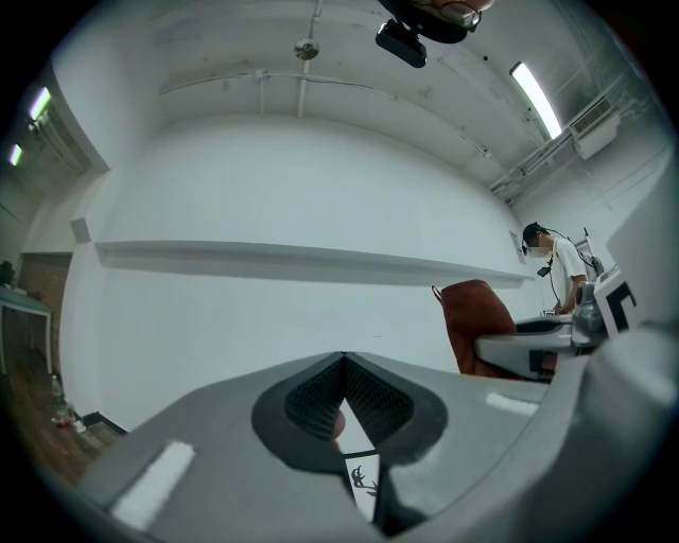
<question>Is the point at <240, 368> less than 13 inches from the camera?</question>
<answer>no</answer>
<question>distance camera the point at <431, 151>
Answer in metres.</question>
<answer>Close to 1.538 metres.</answer>
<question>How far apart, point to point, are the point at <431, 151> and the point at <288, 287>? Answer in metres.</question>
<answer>Just about 2.211 metres.</answer>
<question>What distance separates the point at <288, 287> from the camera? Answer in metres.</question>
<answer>Depth: 0.843 metres.</answer>
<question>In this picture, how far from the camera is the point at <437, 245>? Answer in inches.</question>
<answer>Maybe 41.1 inches.</answer>
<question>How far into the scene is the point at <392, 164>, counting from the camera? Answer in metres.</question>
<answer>About 1.229 metres.</answer>
